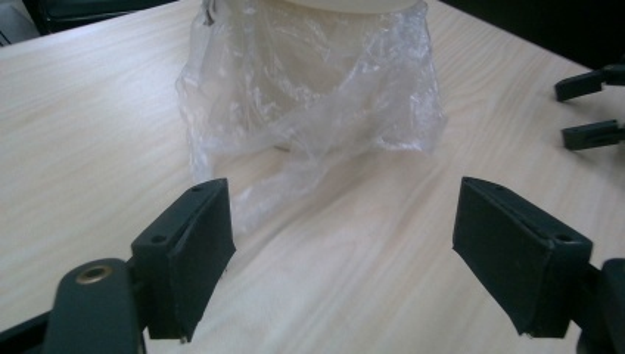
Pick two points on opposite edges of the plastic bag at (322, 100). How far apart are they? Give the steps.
Real span ≈ 17.0 cm
Endpoints: (186, 122), (435, 83)
Span in pixels = √((435 - 186)² + (122 - 83)²) = 252 px
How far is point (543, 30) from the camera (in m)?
0.518
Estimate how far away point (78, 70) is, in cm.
29.7
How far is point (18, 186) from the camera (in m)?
0.218
